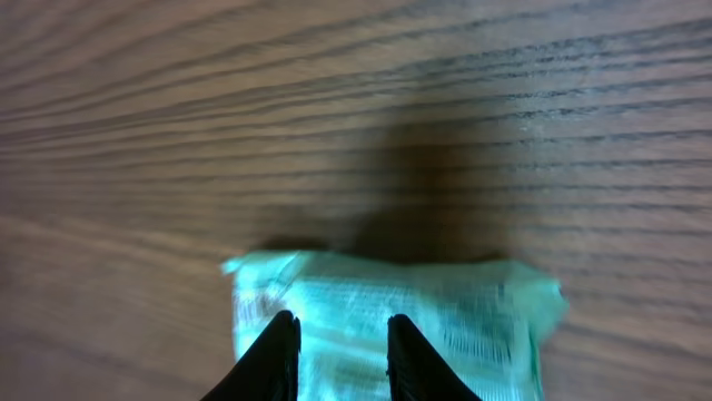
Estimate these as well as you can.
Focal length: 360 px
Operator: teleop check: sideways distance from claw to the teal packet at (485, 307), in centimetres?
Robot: Right 4.1 centimetres.
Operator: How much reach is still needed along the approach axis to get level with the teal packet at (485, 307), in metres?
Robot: Roughly 0.015 metres.
